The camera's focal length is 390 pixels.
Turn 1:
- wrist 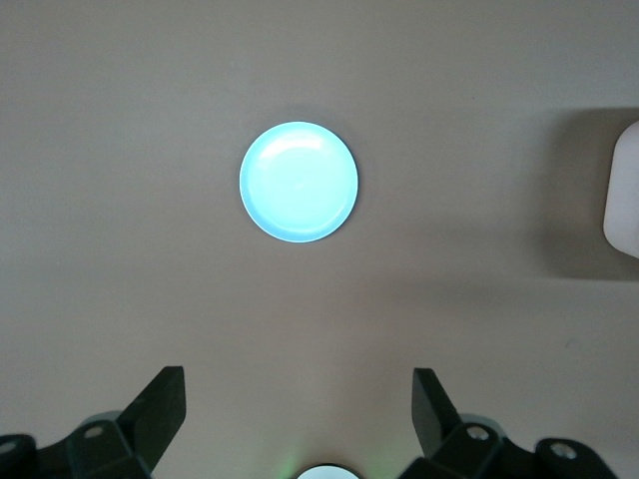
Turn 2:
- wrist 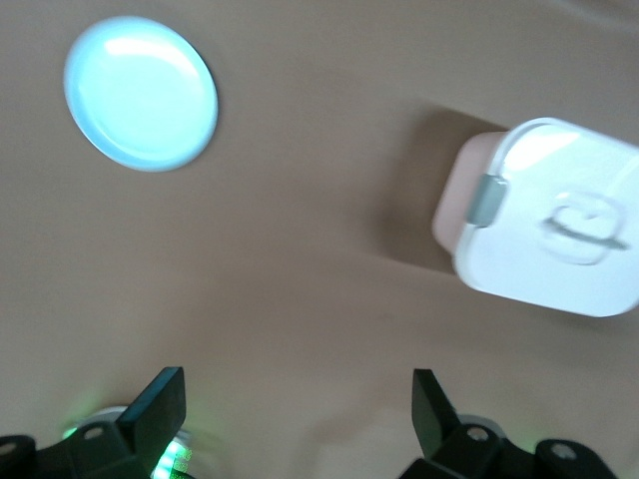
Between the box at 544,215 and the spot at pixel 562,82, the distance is twenty-six centimetres.
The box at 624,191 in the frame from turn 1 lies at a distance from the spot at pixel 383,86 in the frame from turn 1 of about thirty-seven centimetres.
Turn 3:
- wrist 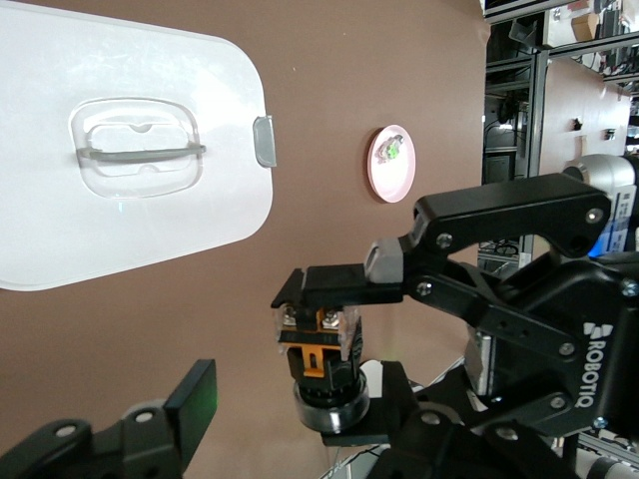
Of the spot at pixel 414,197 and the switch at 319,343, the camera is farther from the spot at pixel 414,197.
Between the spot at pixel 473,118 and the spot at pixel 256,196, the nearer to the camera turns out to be the spot at pixel 256,196.
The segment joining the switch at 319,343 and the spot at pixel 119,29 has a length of thirty-seven centimetres.
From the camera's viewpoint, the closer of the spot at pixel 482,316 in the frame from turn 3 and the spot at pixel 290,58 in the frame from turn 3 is the spot at pixel 482,316 in the frame from turn 3.
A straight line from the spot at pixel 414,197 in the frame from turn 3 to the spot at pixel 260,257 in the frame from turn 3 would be fifty-three centimetres long.
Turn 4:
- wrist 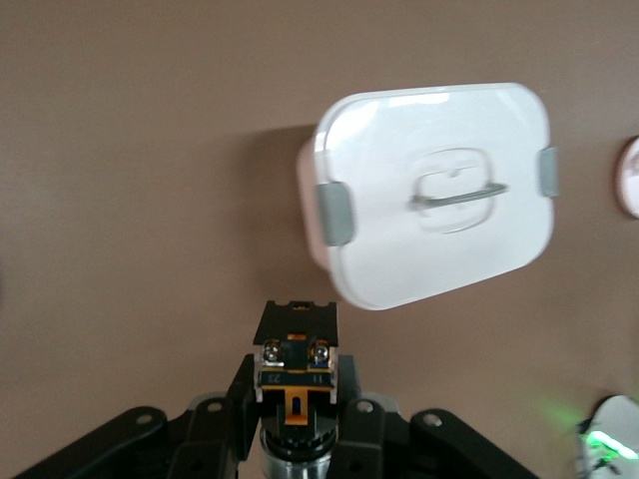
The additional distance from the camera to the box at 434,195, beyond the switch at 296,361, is thirty-two centimetres.
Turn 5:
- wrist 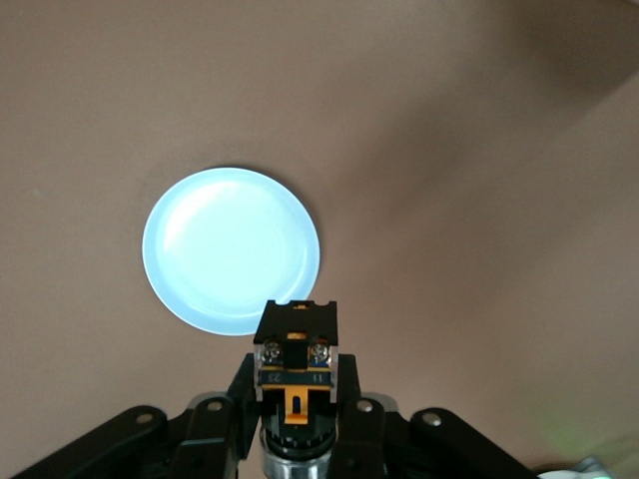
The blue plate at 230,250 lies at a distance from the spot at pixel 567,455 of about fifty-four centimetres.
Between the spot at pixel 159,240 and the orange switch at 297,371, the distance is thirty-three centimetres.
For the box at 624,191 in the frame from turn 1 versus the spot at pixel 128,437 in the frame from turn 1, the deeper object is the box at 624,191 in the frame from turn 1.
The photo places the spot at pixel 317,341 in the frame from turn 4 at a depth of thirteen centimetres.
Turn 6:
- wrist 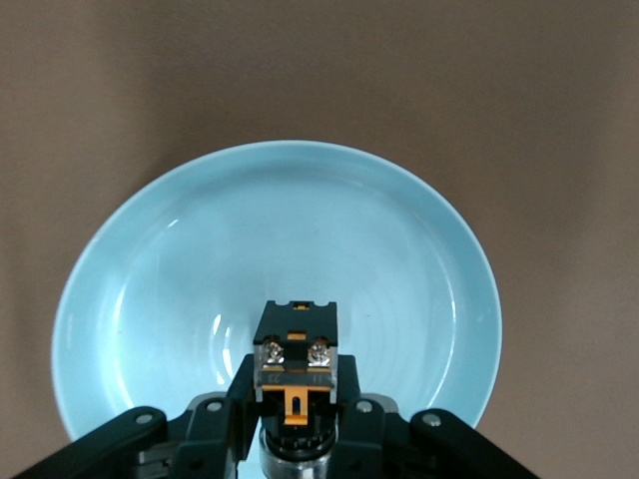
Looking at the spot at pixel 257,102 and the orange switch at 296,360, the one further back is the spot at pixel 257,102.
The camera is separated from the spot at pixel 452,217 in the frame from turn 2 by fifty-eight centimetres.
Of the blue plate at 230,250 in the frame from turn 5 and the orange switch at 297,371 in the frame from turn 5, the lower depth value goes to the orange switch.
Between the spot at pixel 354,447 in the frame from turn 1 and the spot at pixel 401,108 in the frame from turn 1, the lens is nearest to the spot at pixel 401,108 in the frame from turn 1.
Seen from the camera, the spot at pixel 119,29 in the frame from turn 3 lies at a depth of thirty-six centimetres.
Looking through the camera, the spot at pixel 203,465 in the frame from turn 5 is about nine centimetres away.
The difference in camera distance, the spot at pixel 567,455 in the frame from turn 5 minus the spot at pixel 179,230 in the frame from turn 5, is thirteen centimetres.
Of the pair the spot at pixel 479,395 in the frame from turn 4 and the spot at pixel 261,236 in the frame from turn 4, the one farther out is the spot at pixel 479,395 in the frame from turn 4.
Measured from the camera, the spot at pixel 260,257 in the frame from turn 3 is seventy centimetres away.
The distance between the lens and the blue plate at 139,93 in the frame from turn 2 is fifty-one centimetres.
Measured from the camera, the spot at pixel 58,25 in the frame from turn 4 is forty-two centimetres away.
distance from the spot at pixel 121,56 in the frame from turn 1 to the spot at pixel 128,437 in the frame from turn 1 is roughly sixty-six centimetres
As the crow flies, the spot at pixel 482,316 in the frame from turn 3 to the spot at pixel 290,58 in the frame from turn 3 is sixty-seven centimetres.
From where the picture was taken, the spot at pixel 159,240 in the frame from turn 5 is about forty-one centimetres away.
